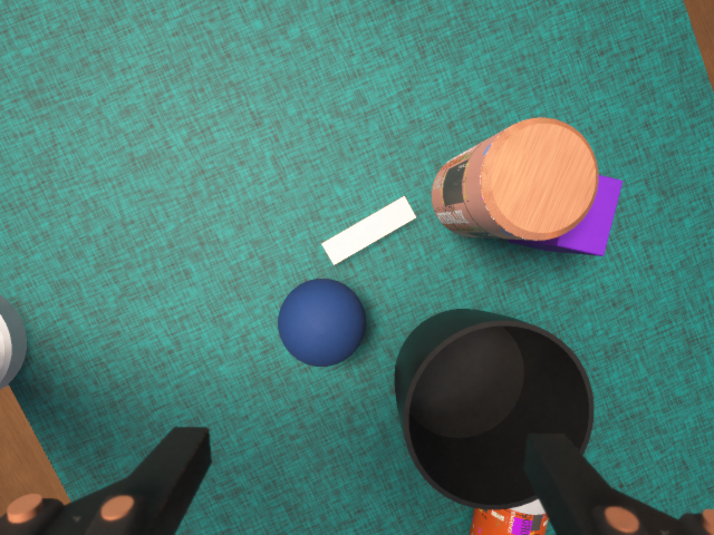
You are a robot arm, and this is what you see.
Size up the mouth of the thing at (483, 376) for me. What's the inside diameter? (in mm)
119
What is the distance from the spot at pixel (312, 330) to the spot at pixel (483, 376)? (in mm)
161
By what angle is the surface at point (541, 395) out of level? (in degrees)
84
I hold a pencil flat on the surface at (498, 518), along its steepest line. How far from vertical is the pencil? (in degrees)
45
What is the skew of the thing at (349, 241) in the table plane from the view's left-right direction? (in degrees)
30
